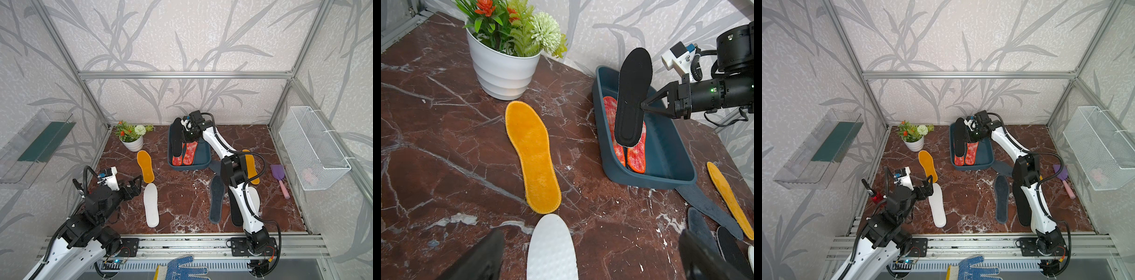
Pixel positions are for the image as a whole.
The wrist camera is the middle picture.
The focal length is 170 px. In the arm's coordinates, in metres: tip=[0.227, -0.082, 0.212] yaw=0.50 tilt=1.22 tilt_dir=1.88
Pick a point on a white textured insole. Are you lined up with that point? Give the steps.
White textured insole: at (551, 257)
Going straight down, the gripper lands at: (525, 275)
Offset right in the image ≈ 0.032 m
Offset up in the image ≈ 0.021 m
Image right, in the arm's axes = (cos(yaw), sin(yaw)) = (cos(0.50), sin(0.50)) = (0.878, 0.479)
Image up, in the arm's axes = (-sin(yaw), cos(yaw)) = (-0.479, 0.878)
Move = offset right * image right + offset up * image up = 0.032 * (0.878, 0.479) + 0.021 * (-0.479, 0.878) = (0.018, 0.034) m
Goal = tip + move = (0.227, -0.082) + (0.018, 0.034) = (0.245, -0.048) m
Length of the move = sqrt(0.018^2 + 0.034^2) = 0.038 m
Lined up (within 0.02 m)? 0.038 >= 0.02, so no
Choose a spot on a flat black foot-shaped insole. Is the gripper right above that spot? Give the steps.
Flat black foot-shaped insole: at (631, 94)
Going straight down, the gripper lands at: (525, 275)
Offset right in the image ≈ 0.131 m
Offset up in the image ≈ 0.296 m
Image right, in the arm's axes = (cos(yaw), sin(yaw)) = (cos(0.50), sin(0.50)) = (0.878, 0.479)
Image up, in the arm's axes = (-sin(yaw), cos(yaw)) = (-0.479, 0.878)
Move = offset right * image right + offset up * image up = 0.131 * (0.878, 0.479) + 0.296 * (-0.479, 0.878) = (-0.027, 0.323) m
Goal = tip + move = (0.227, -0.082) + (-0.027, 0.323) = (0.200, 0.241) m
Length of the move = sqrt((-0.027)^2 + 0.323^2) = 0.324 m
Lined up (within 0.02 m)? 0.324 >= 0.02, so no
